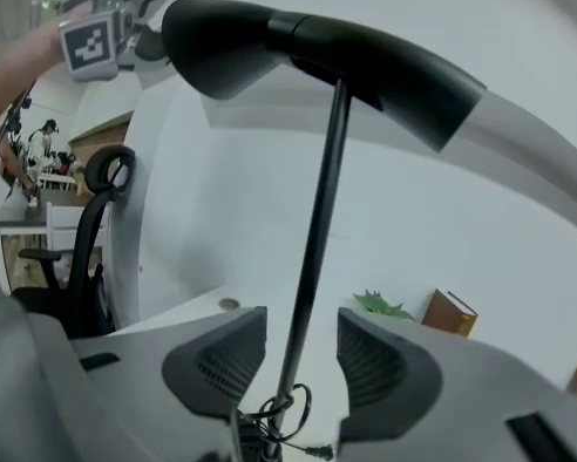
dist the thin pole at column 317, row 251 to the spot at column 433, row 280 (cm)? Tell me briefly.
Approximately 49.3cm.
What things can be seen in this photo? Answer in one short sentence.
In view are a black lamp with a cable, gripper fingers, a green leafy item, a brown book-like object, an office chair, white chairs, a table, a person in the background and part of an arm with a black-and-white marker.
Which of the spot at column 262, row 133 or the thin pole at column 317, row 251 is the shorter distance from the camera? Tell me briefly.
The thin pole at column 317, row 251 is closest.
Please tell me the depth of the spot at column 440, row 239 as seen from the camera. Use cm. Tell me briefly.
Depth: 38.1cm.
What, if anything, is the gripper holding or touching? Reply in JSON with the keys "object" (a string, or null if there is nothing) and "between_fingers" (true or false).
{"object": "black lamp pole", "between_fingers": true}
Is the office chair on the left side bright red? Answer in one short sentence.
No, the office chair on the left is black.
